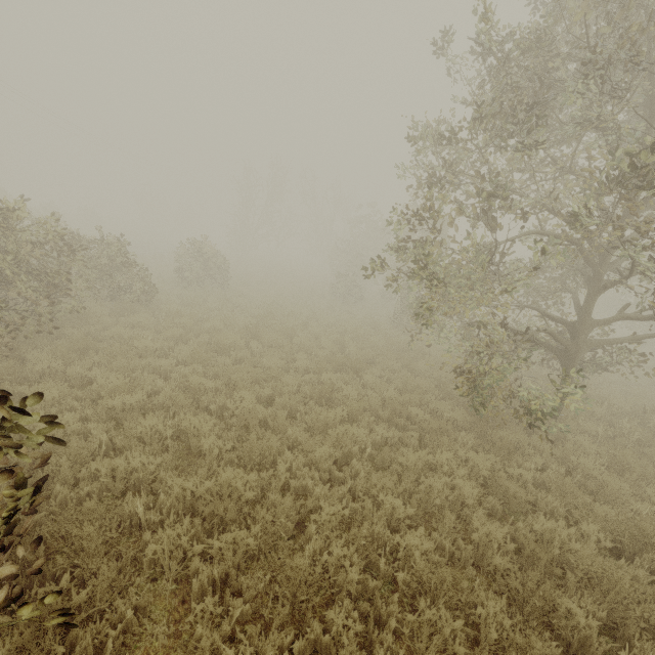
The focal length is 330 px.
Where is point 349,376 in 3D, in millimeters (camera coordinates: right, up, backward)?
(644, -1422, -9578)

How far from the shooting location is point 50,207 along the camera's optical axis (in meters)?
34.4

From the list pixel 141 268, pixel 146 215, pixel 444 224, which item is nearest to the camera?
pixel 141 268

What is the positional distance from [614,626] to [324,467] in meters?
4.08

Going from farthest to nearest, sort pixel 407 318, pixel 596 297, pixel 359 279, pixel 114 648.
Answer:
pixel 359 279
pixel 407 318
pixel 596 297
pixel 114 648

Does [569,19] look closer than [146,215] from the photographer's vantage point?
Yes

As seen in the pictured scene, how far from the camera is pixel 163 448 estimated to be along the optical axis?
5.54m

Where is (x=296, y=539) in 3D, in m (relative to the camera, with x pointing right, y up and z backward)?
(-0.42, -2.89, -4.46)

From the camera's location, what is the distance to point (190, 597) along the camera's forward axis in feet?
11.7

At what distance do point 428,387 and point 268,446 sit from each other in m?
5.08

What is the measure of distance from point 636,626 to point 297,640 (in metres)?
3.77

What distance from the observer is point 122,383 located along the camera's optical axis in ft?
20.7

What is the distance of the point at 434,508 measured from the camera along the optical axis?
511 cm

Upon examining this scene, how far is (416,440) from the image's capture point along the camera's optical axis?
6.80 metres

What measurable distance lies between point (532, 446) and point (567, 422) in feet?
6.26

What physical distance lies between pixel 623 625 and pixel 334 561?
352 centimetres

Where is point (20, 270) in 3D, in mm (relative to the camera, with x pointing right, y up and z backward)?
(-7502, 1390, -8016)

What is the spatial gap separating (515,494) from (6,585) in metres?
6.59

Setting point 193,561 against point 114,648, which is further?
point 193,561

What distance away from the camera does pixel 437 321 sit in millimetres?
9820

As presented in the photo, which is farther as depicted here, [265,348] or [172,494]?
[265,348]

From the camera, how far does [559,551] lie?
14.6 feet

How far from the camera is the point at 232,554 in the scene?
393cm
